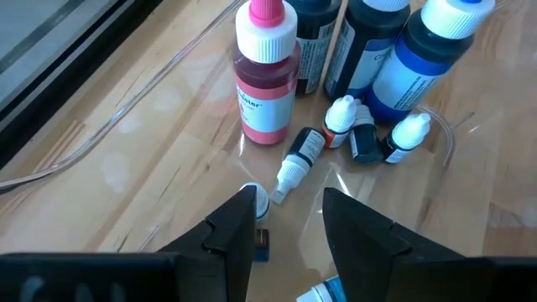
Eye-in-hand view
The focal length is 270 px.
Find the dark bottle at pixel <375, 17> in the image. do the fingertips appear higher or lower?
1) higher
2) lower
2
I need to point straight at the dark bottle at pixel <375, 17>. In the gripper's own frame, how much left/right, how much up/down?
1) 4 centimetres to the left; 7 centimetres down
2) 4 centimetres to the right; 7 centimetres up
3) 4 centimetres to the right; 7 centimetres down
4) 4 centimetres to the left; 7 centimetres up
2
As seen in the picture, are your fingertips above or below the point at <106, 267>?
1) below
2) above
2
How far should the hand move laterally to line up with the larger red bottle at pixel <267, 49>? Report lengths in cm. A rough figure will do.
1 centimetre to the left
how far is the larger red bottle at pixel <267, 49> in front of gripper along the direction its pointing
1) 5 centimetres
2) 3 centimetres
2
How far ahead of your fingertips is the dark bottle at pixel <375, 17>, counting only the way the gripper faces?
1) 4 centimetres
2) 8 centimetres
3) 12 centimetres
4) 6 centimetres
4
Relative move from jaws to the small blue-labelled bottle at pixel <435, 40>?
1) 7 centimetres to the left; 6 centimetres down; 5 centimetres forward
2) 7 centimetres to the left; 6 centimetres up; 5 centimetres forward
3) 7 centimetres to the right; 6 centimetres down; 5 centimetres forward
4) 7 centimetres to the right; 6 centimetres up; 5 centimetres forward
4
